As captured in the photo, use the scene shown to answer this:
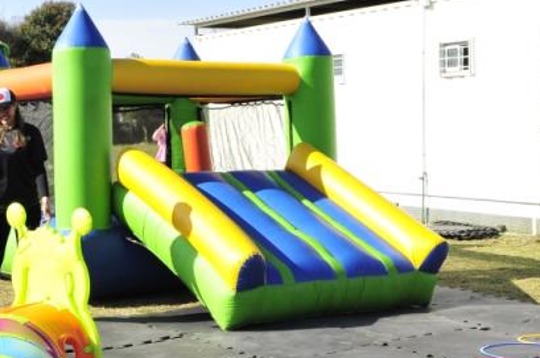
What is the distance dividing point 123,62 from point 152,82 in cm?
40

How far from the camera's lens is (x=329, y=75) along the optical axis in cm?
1229

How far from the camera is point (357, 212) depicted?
36.5 ft

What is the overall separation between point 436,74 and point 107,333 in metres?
9.59

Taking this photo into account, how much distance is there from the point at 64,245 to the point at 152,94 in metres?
5.36

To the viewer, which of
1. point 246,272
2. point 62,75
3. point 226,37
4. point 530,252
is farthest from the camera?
point 226,37

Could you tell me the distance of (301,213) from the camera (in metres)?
10.9

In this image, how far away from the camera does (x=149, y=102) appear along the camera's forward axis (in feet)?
46.8

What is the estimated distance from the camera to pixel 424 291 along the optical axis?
33.4 ft

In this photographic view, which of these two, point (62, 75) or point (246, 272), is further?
point (62, 75)

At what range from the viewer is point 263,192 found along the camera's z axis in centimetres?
1128

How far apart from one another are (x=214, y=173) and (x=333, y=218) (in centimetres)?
147

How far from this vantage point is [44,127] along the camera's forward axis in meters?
15.3

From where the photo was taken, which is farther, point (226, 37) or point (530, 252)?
point (226, 37)

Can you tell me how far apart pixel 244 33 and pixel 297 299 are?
12789 millimetres

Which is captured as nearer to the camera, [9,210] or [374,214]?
[9,210]

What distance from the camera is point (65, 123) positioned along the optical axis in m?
10.7

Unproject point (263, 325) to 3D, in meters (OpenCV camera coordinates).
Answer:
(-0.06, 1.37, 9.42)

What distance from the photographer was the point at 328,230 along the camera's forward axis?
10561 millimetres

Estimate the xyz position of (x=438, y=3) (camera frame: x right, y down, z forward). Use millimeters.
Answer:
(2809, -2909, 17163)

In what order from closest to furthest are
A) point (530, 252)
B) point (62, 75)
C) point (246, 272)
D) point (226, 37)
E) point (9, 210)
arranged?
point (9, 210), point (246, 272), point (62, 75), point (530, 252), point (226, 37)

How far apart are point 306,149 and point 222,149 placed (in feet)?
20.6

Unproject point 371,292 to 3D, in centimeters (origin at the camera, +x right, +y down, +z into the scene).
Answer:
(99, 111, 993)
